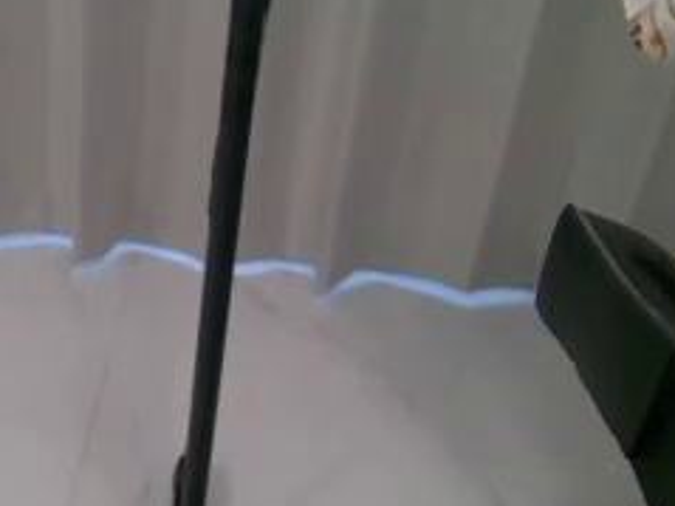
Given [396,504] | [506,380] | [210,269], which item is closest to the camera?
[210,269]

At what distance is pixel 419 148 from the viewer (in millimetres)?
1368

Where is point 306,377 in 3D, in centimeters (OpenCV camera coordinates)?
(-4.7, 17.4, 131.0)

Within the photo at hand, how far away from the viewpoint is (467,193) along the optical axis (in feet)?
4.563

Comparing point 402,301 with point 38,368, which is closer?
point 38,368

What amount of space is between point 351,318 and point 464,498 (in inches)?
13.48

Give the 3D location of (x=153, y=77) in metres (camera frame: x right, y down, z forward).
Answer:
(-0.260, -0.249, 1.291)

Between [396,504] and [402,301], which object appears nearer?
[396,504]

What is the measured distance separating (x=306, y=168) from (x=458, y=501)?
507 millimetres

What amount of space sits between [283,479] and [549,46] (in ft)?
2.131

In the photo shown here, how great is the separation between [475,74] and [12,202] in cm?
68.2

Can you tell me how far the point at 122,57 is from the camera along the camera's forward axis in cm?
125.1

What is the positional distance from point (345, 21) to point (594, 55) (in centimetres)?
32.0

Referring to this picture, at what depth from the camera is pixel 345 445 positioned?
1221mm

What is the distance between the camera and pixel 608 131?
1359mm

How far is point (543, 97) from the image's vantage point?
4.327ft

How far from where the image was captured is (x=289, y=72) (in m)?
1.294

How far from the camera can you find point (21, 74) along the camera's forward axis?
4.072 feet

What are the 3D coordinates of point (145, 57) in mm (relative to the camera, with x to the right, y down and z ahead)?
(-268, -273, 1271)

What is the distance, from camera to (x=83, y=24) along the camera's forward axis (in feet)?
3.897

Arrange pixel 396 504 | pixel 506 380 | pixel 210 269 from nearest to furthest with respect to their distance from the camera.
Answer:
pixel 210 269 < pixel 396 504 < pixel 506 380

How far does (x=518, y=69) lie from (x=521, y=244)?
27.8cm

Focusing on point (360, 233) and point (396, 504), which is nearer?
point (396, 504)
